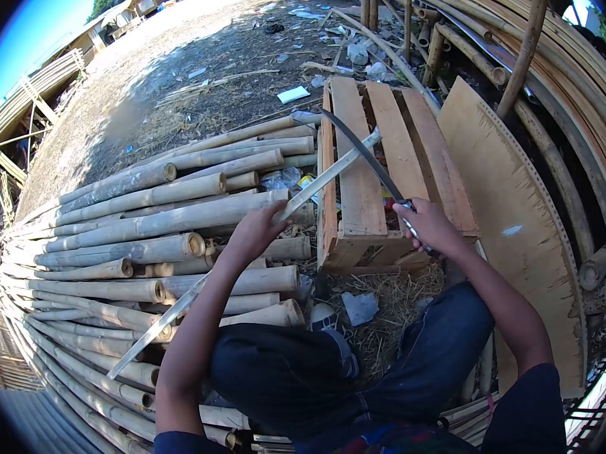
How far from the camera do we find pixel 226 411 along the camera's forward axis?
415mm

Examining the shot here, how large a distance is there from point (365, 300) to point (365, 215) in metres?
0.37

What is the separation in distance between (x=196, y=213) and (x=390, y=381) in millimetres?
679

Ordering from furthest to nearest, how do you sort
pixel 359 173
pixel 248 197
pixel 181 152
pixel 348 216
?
1. pixel 181 152
2. pixel 248 197
3. pixel 359 173
4. pixel 348 216

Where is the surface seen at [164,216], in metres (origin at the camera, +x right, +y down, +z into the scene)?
(-0.462, -0.034, 0.679)

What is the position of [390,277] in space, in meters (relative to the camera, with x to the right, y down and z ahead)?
(0.282, 0.166, 0.706)

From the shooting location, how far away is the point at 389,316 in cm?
70.1

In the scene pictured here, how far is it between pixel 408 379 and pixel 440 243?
276 millimetres

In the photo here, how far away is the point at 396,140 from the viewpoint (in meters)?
0.54

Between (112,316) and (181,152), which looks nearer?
(112,316)

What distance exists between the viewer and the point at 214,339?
30.7 cm

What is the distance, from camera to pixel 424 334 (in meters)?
0.34

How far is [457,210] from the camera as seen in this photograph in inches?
17.80

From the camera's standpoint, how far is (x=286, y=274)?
613 mm

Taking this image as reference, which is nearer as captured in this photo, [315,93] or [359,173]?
[359,173]

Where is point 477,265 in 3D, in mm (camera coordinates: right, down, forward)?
(260, 59, 273)

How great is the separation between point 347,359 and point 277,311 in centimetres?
24.1

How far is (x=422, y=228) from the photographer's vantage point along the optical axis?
0.34 m

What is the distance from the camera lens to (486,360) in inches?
21.37

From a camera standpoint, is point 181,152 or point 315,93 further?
point 315,93

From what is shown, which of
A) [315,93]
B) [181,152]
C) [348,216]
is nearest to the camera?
[348,216]

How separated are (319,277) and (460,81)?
3.194ft

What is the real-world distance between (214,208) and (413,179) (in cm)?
54.1
